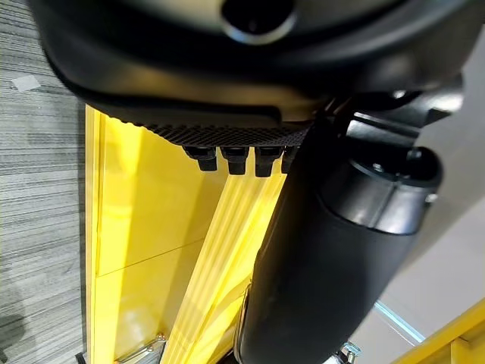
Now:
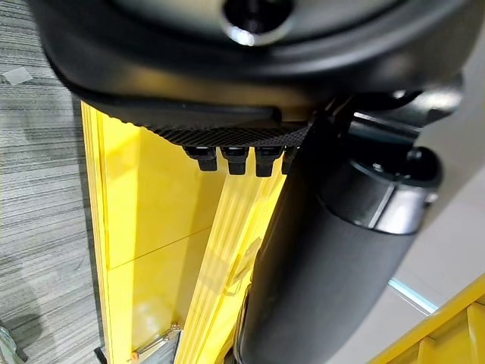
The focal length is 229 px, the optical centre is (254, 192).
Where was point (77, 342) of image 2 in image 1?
[59, 346]
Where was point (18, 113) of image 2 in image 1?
[23, 118]
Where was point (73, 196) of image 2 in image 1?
[69, 200]
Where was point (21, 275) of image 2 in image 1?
[9, 275]
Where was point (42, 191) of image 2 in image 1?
[38, 194]
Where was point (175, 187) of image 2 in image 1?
[171, 198]
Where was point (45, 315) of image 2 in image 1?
[30, 316]
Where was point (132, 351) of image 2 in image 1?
[114, 360]
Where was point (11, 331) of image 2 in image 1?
out of view
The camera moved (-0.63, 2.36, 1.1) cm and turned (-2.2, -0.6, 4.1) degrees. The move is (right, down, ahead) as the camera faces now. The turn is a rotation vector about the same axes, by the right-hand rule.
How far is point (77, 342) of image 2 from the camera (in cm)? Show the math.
Match in image 1: (59, 346)
Lens distortion: small
With the camera's turn undone = (59, 346) rotated by (2.2, 0.6, -4.1) degrees = (79, 345)
Disparity in y = 345 − 342 = 3 px, too small to triangulate
Depth by eye ≈ 99.4 cm
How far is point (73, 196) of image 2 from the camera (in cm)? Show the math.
Match in image 1: (69, 200)
Lens distortion: small
With the camera's turn undone = (69, 200) rotated by (2.2, 0.6, -4.1) degrees = (74, 204)
Disparity in y = 204 − 196 = 8 px, too small to triangulate
Depth by eye ≈ 66.9 cm
